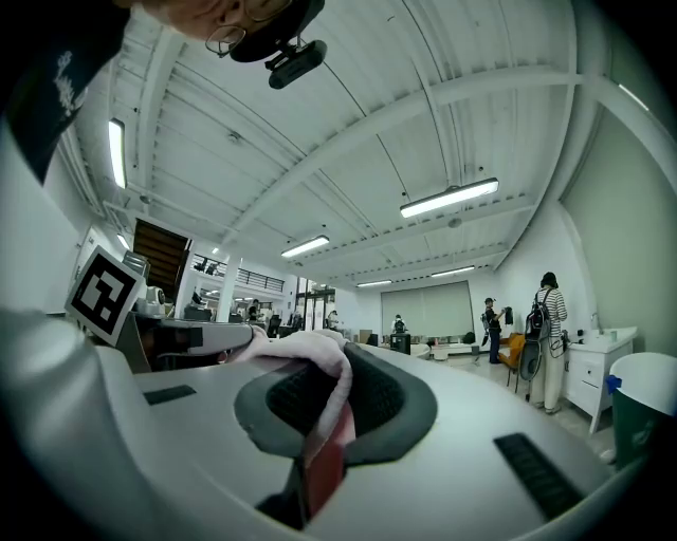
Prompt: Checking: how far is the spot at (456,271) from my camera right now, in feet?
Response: approx. 11.9 ft

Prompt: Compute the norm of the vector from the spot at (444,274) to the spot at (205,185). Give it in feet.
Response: approx. 17.4 ft

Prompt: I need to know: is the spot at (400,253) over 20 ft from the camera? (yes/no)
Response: no

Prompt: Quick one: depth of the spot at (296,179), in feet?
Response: approx. 5.2 ft

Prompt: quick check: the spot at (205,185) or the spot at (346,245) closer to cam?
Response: the spot at (205,185)

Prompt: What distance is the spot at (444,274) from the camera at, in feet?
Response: approx. 12.5 ft

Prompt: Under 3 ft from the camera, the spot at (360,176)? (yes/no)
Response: no

